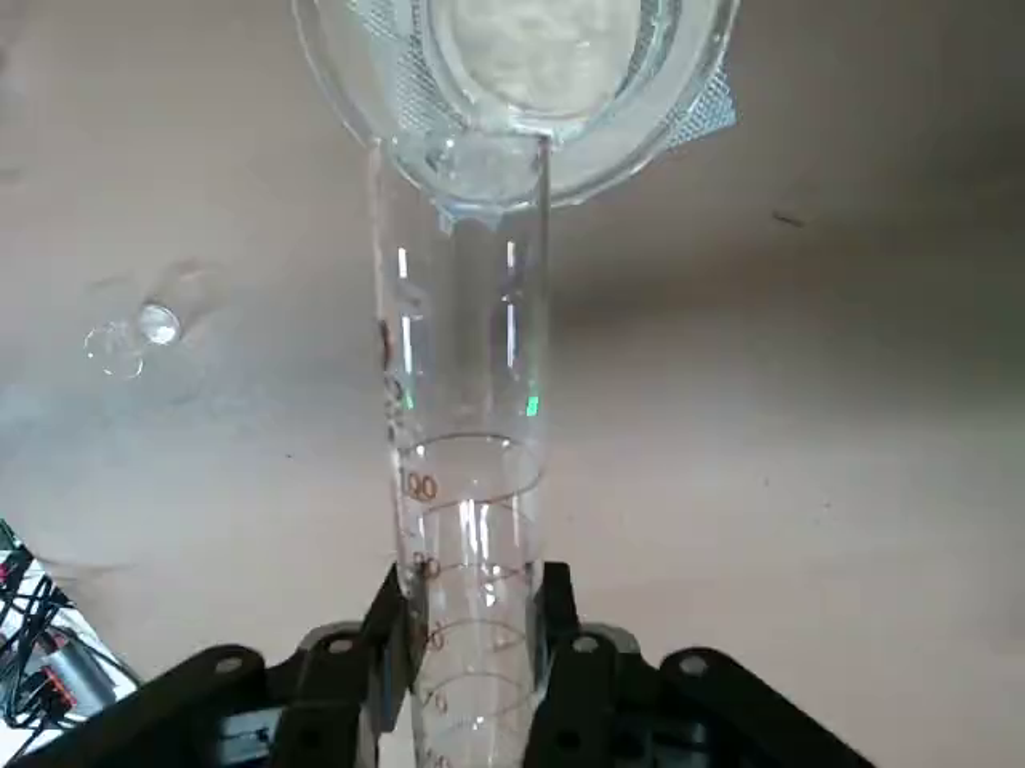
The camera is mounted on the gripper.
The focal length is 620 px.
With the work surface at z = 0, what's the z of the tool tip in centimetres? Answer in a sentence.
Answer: The drop is 28.1 cm.
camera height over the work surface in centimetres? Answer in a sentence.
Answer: The camera is at 39.3 cm.
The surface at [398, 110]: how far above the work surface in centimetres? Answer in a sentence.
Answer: Its height is 14.5 cm.
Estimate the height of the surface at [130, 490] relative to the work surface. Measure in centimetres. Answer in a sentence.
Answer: Its height is 0.0 cm.
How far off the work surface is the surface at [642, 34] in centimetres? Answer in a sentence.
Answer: Its height is 14.6 cm.
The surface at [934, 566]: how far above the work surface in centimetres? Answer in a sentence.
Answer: Its height is 0.0 cm.
